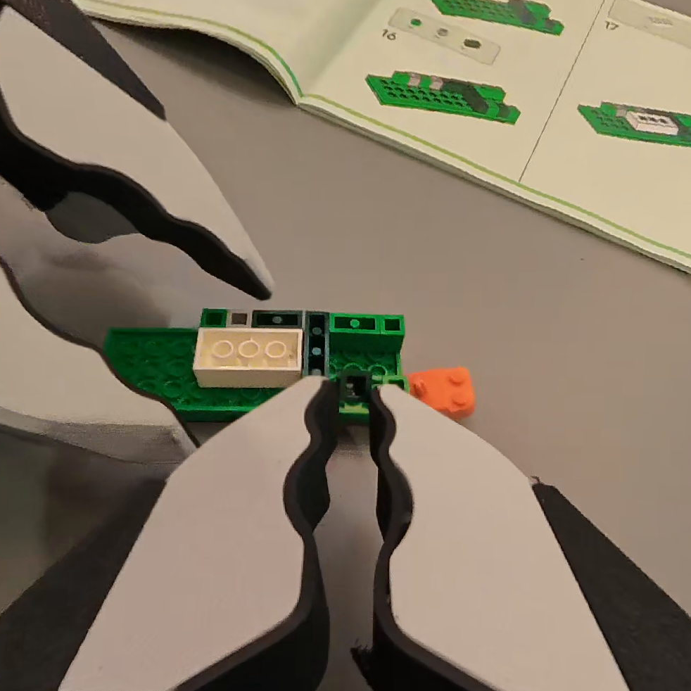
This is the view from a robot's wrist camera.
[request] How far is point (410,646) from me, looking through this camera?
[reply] approx. 6 cm
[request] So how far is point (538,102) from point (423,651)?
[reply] approx. 28 cm
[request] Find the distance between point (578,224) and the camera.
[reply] approx. 25 cm
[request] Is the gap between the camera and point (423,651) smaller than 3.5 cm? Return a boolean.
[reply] false
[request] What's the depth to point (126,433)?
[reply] approx. 14 cm
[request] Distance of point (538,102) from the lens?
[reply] approx. 29 cm
